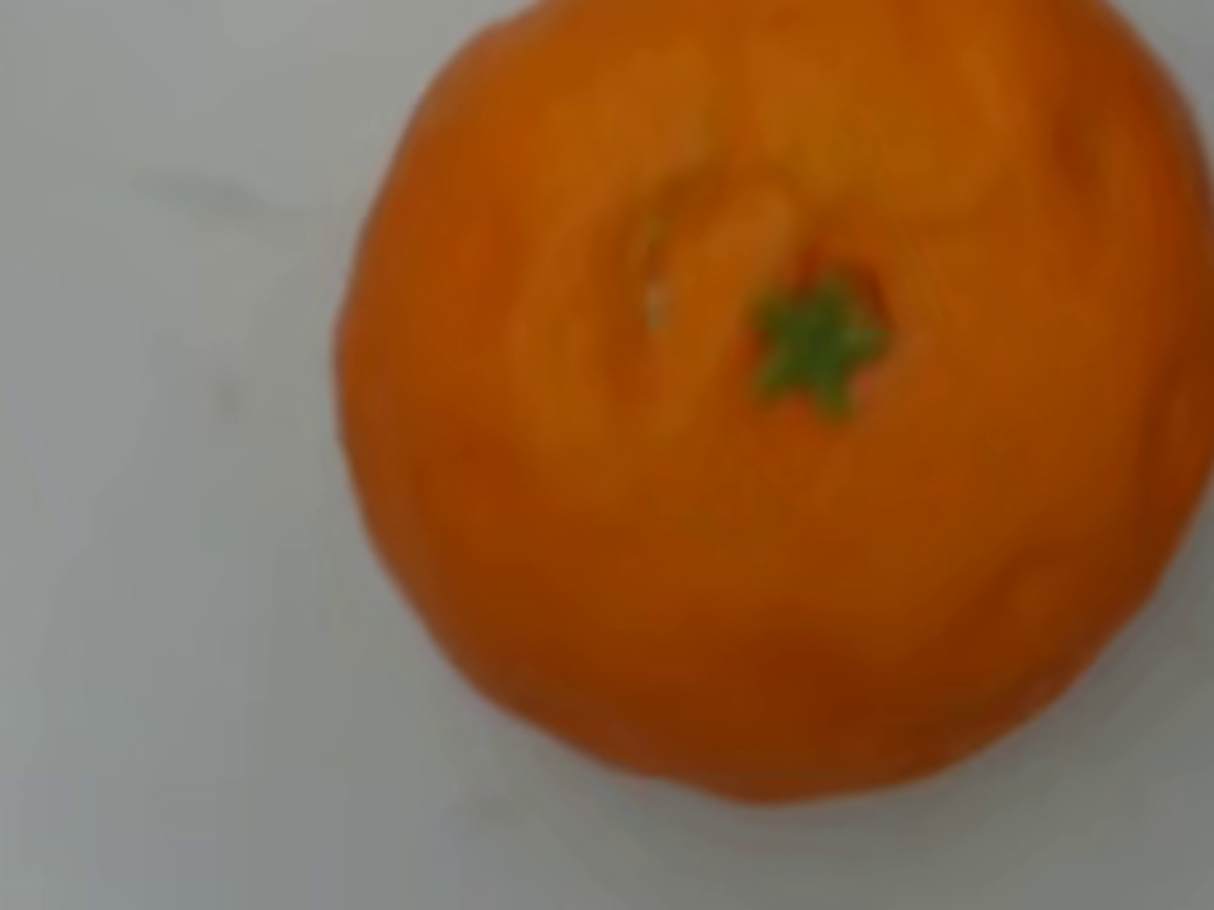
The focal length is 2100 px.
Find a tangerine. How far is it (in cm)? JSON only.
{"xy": [792, 334], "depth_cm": 15.4}
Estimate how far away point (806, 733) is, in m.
0.163
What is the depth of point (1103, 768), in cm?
22.0
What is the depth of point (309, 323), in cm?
20.7
